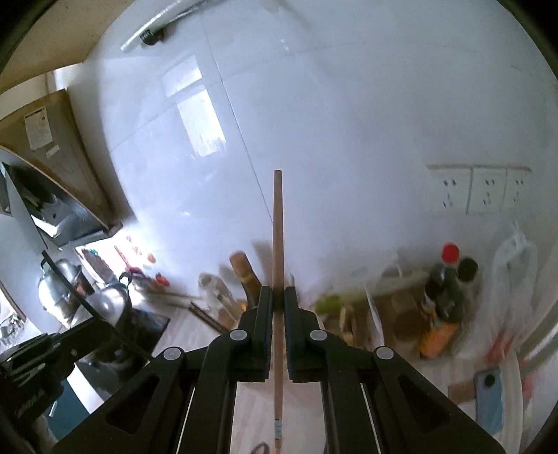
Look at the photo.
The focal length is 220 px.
the spot at pixel (448, 174) z-depth: 0.235 m
the spot at pixel (228, 72) z-depth: 0.226 m
the spot at pixel (412, 322) z-depth: 0.299 m
the spot at pixel (143, 108) z-depth: 0.275 m
the spot at pixel (396, 122) z-depth: 0.220 m
the spot at pixel (183, 234) z-depth: 0.450 m
